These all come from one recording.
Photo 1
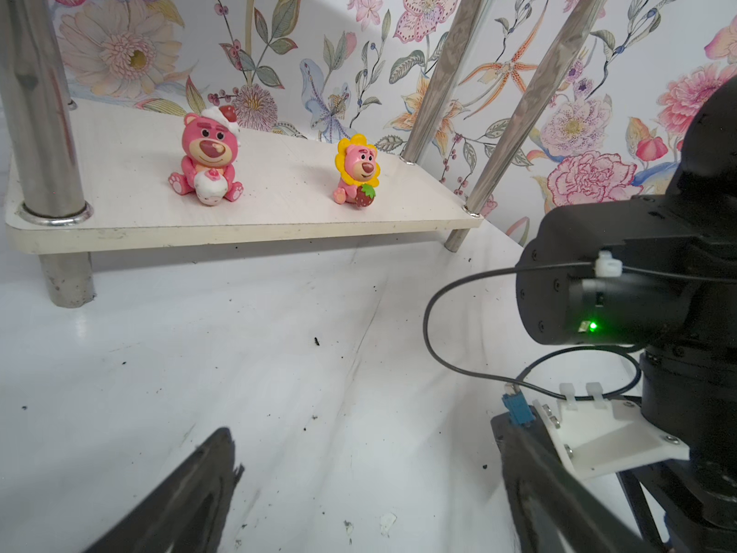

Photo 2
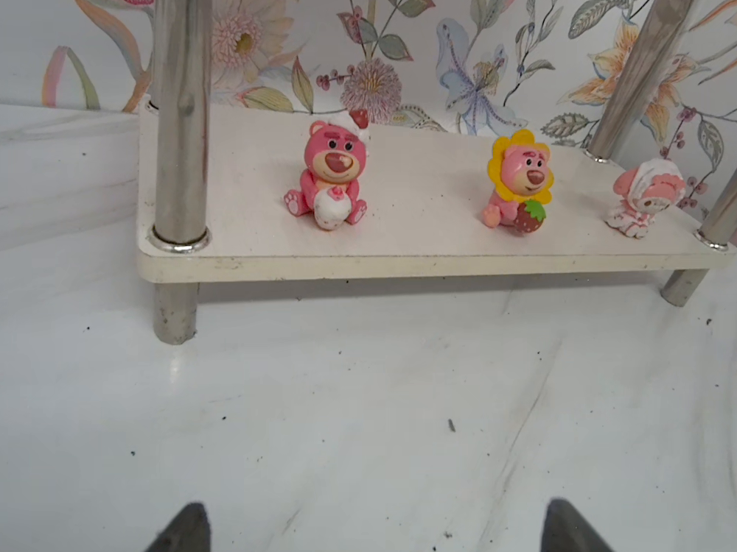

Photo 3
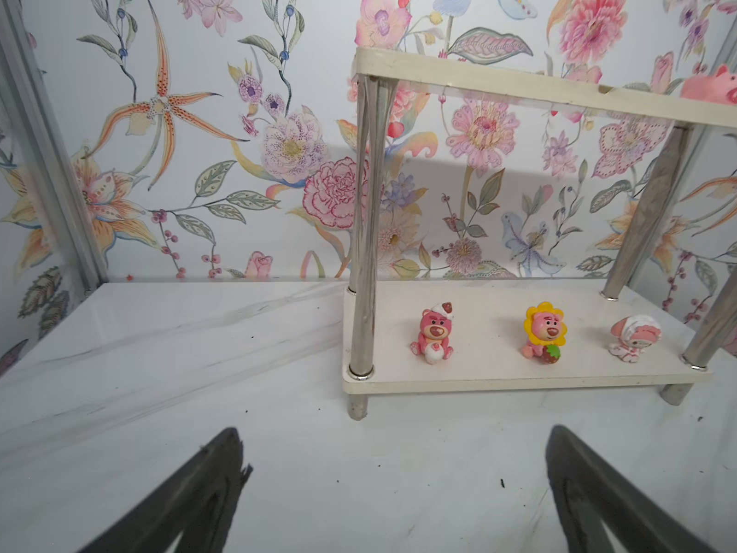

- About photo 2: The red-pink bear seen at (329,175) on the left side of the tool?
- yes
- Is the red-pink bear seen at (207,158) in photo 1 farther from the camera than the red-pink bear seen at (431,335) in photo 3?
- no
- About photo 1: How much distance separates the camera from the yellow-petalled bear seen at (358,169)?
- 0.313 m
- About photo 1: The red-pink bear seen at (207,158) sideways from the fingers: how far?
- left: 0.114 m
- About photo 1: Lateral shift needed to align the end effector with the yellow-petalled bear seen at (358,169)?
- left: 0.007 m
